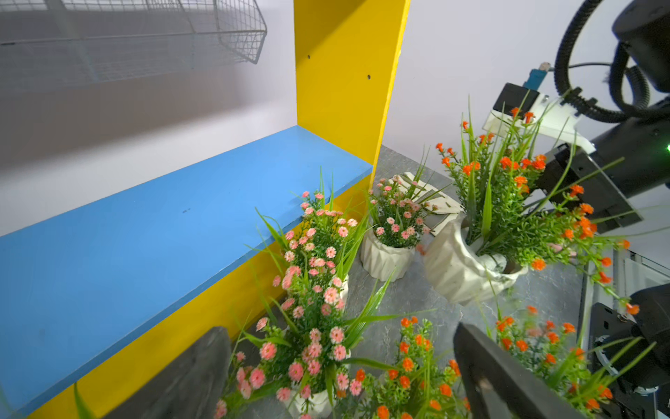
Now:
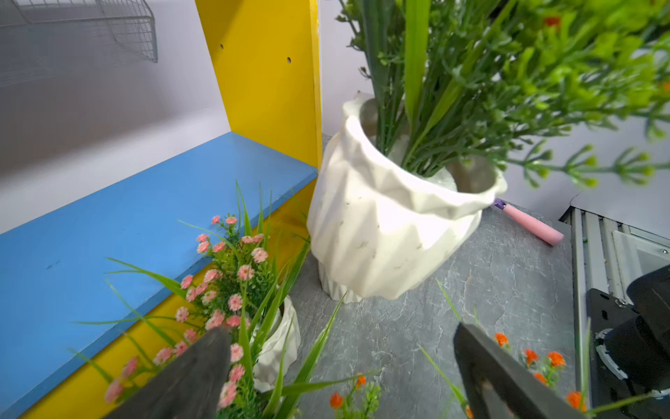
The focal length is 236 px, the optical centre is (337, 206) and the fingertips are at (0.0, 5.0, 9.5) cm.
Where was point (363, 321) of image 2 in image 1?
[396, 297]
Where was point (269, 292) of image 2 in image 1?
[348, 252]
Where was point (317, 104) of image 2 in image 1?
[384, 115]
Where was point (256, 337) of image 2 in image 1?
[342, 280]
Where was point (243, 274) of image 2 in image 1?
[342, 232]
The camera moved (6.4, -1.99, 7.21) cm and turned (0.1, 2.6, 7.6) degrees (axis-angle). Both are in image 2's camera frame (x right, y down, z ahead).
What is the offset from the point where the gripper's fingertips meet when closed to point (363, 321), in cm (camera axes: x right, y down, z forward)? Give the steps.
Match in image 1: (396, 297)
Lens distortion: small
Without the rotation = (396, 297) rotated by (-0.1, -2.6, -7.6) degrees = (396, 289)
Parallax in x = 396 - 363 = 33 px
Pixels from centre = 396 - 337 = 59 px
Depth = (focal length × move right - pixels from centre × move ahead) / parallax = (236 × 6.4 - 59 × 7.21) / 33 = (1510.4 - 425.39) / 33 = 1085.01 / 33 = 32.9 cm
Right of the camera ≈ 3.6 cm
Down from the camera ≈ 15.1 cm
From the fingertips = (right, down, depth) - fingertips = (3.6, 15.1, 32.9) - (0.0, 5.0, 9.5) = (3.6, 10.1, 23.4) cm
Would closing now pinch that exact spot? no
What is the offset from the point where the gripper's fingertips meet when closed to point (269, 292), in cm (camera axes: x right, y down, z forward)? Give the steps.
Match in image 1: (348, 252)
Lens distortion: small
Without the rotation = (348, 252) rotated by (-0.1, -2.6, -7.6) degrees = (343, 251)
Parallax in x = 343 - 269 = 74 px
Pixels from centre = 343 - 337 = 6 px
Depth = (focal length × move right - pixels from centre × move ahead) / parallax = (236 × 6.4 - 6 × 7.21) / 74 = (1510.4 - 43.26) / 74 = 1467.14 / 74 = 19.8 cm
Right of the camera ≈ -5.7 cm
Down from the camera ≈ 6.8 cm
From the fingertips = (right, down, depth) - fingertips = (-5.7, 6.8, 19.8) - (0.0, 5.0, 9.5) = (-5.7, 1.8, 10.3) cm
Would closing now pinch that exact spot? no
